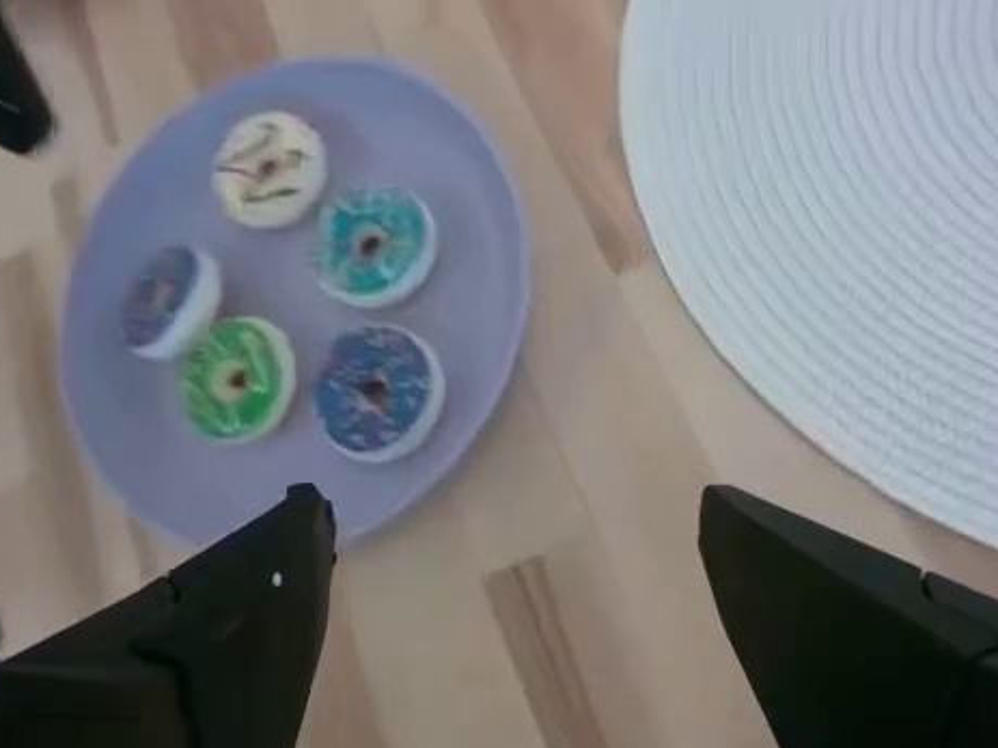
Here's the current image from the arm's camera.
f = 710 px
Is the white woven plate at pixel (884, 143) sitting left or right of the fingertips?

right

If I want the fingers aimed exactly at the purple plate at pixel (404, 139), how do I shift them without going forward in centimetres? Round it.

left by 3 cm; up by 5 cm

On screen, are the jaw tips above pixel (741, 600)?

yes

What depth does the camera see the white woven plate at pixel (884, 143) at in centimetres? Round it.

23 cm

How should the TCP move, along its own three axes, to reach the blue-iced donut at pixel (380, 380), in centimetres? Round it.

left by 4 cm; down by 3 cm; forward by 14 cm

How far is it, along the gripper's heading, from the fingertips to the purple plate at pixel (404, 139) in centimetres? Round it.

20 cm

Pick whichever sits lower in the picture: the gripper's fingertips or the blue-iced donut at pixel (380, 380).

the gripper's fingertips

